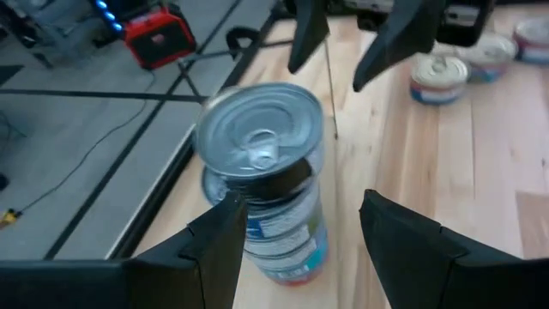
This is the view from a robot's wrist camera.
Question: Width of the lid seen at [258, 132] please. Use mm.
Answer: 83 mm

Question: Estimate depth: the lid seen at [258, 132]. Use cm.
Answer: 17.9 cm

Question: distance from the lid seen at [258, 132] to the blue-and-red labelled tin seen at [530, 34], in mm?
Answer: 525 mm

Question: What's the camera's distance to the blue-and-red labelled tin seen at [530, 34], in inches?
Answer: 17.4 in

